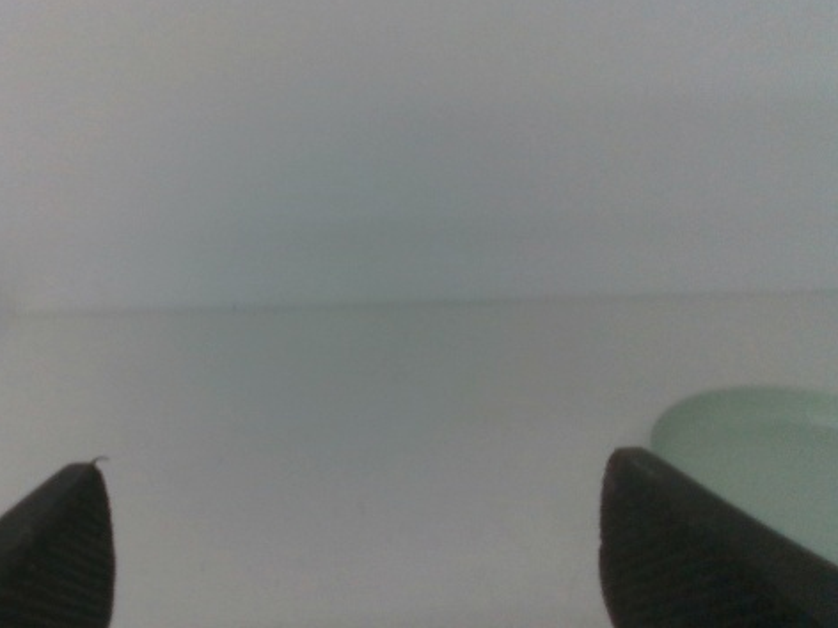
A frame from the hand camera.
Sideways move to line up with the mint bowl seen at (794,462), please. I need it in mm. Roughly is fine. right by 264 mm
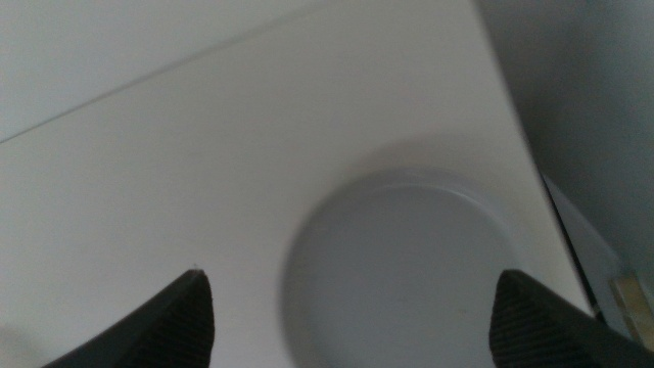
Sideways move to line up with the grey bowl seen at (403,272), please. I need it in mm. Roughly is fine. right by 48 mm
